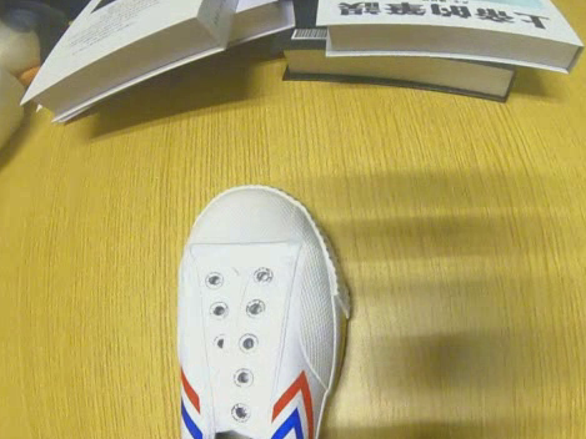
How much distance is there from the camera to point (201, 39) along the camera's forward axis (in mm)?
232

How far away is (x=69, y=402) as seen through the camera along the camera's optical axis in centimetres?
23.7

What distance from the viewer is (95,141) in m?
0.334

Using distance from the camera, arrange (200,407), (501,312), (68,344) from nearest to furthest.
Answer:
(200,407), (501,312), (68,344)

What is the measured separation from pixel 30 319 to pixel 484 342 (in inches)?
12.94

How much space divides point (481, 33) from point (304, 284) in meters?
0.206

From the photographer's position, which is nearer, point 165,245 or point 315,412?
point 315,412

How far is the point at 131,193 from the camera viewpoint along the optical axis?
295 mm

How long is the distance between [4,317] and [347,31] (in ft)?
1.198

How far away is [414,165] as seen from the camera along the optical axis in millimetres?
250

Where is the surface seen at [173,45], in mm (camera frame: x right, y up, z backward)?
(-75, 133, -235)

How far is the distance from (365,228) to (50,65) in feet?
0.945

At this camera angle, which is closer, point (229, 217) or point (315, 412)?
point (315, 412)

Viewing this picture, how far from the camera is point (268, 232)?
198 millimetres

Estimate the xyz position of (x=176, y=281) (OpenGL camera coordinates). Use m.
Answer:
(-0.075, -0.044, -0.255)

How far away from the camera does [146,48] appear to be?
9.26 inches

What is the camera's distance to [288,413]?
0.509 ft

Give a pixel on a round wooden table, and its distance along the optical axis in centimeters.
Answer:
(552, 347), 18.3 centimeters
